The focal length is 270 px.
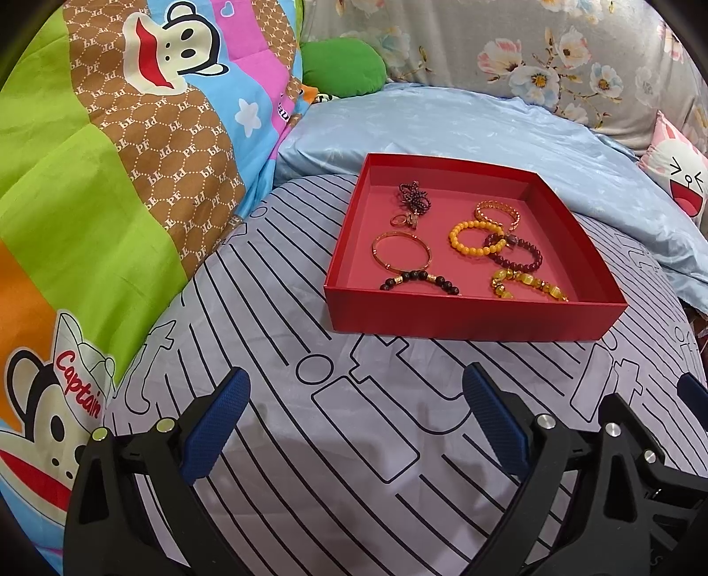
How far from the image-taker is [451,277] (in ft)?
0.760

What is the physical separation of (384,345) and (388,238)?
12.4cm

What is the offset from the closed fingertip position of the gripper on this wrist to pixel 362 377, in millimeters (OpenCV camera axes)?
(6, 25, 45)

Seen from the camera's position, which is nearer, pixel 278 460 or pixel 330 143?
pixel 278 460

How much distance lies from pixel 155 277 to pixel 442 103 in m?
0.860

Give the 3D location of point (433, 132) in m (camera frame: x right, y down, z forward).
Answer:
(0.145, -0.284, 0.426)

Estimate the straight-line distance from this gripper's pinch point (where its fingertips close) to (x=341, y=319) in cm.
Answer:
5.9

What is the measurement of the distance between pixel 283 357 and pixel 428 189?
279mm

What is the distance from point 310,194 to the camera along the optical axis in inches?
13.83

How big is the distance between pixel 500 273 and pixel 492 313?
0.266 feet

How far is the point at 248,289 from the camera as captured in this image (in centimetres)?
23.6

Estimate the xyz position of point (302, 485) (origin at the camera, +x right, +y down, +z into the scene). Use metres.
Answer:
(-0.030, 0.116, 0.128)

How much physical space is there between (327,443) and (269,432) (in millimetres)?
38

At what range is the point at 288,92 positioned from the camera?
455mm

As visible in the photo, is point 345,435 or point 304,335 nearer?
point 345,435

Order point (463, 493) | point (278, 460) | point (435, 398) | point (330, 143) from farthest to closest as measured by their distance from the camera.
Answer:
point (330, 143) > point (435, 398) > point (278, 460) > point (463, 493)

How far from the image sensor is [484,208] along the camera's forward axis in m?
0.309

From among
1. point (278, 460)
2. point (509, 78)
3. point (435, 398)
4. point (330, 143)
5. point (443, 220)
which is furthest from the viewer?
point (509, 78)

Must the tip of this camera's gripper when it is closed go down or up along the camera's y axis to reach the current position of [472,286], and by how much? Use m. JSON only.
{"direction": "up", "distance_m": 0.037}

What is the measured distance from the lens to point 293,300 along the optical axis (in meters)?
0.225

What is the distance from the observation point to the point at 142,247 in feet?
0.678

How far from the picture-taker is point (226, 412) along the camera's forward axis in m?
0.080

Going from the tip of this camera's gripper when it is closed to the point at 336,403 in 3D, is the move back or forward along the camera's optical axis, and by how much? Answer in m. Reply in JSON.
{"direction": "forward", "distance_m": 0.034}

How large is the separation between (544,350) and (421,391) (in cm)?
10.7

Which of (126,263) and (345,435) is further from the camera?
(126,263)

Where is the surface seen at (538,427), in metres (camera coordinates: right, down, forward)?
(0.054, 0.040, 0.058)

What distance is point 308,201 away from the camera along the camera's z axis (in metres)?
0.341
